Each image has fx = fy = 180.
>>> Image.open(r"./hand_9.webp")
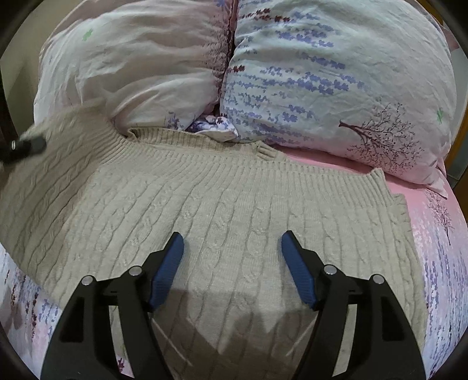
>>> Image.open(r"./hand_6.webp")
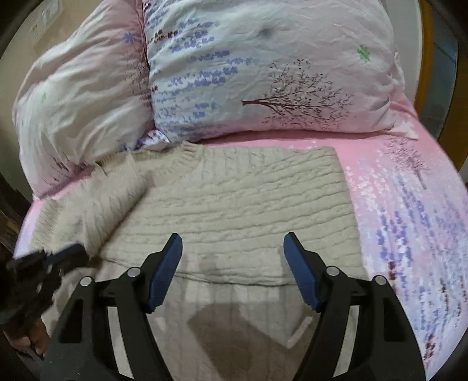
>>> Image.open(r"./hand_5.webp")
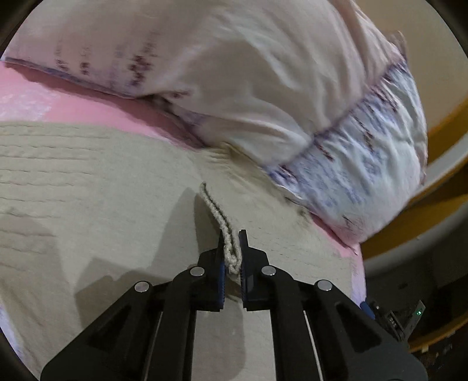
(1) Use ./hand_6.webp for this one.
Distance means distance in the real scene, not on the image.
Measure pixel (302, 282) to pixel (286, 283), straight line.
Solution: Pixel (286, 283) lies at a distance from pixel (302, 282) of about 5 centimeters.
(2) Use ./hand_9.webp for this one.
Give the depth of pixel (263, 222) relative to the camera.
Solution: Pixel (263, 222) has a depth from the camera of 13 centimeters.
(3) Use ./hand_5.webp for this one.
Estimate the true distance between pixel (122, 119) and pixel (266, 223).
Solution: The real-world distance between pixel (122, 119) and pixel (266, 223) is approximately 20 centimeters.
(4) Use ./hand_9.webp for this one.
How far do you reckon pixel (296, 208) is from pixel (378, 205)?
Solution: From pixel (296, 208) to pixel (378, 205) it is 9 centimeters.
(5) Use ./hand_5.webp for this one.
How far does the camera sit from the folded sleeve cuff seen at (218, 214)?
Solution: Looking through the camera, the folded sleeve cuff seen at (218, 214) is about 13 centimeters away.
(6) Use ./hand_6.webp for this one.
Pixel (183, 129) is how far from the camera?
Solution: The depth of pixel (183, 129) is 23 centimeters.
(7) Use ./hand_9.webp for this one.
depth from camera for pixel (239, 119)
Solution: The distance from the camera to pixel (239, 119) is 20 centimeters.
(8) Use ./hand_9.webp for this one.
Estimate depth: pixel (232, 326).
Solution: The estimated depth of pixel (232, 326) from the camera is 8 centimeters.
